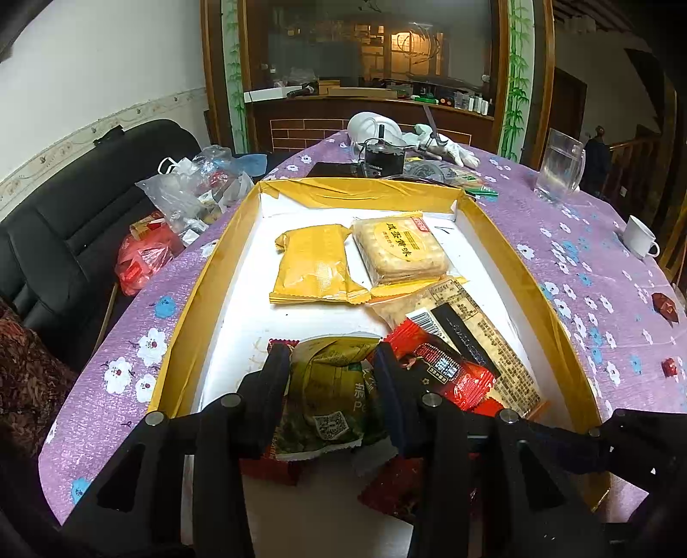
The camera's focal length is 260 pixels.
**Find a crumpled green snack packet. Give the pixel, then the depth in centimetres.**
[331, 386], 10.7 centimeters

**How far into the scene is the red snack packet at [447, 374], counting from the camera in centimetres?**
~11.3 centimeters

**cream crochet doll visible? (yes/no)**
no

